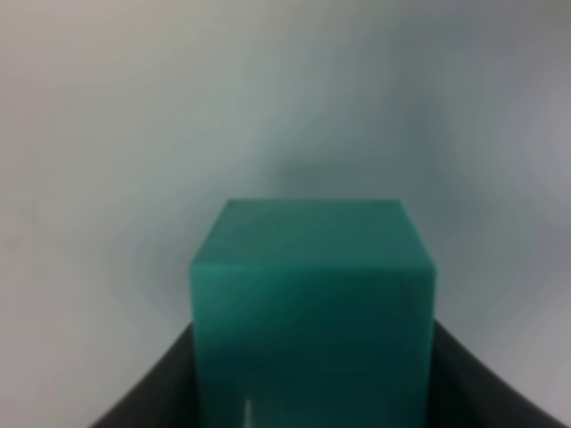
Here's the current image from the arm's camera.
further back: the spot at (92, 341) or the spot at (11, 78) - The spot at (92, 341)
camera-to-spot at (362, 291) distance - 9.5 cm
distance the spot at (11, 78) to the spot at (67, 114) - 1.6 cm
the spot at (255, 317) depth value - 9.5 cm
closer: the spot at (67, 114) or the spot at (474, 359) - The spot at (474, 359)
